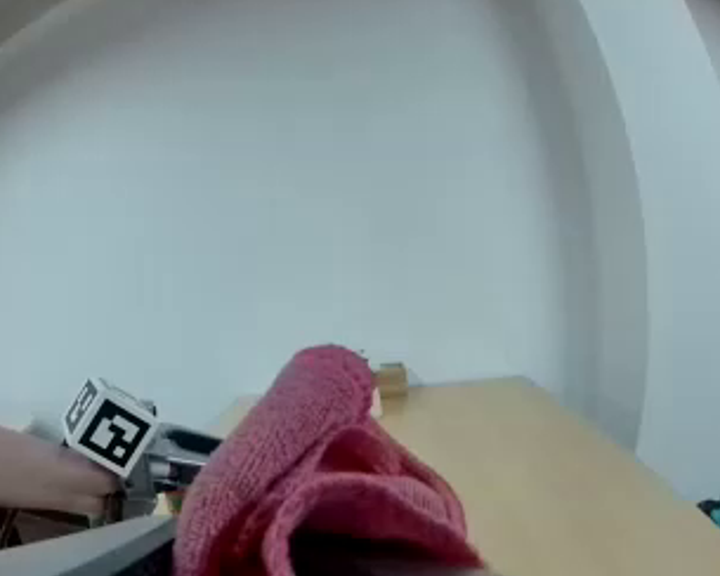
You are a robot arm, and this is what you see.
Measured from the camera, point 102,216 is 1181 mm away.
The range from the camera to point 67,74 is 1140 mm.
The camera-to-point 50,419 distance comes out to 1198 mm.
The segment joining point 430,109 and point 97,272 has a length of 1392 mm.
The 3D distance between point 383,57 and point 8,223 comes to 1773 mm.
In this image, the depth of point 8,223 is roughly 1150 mm.
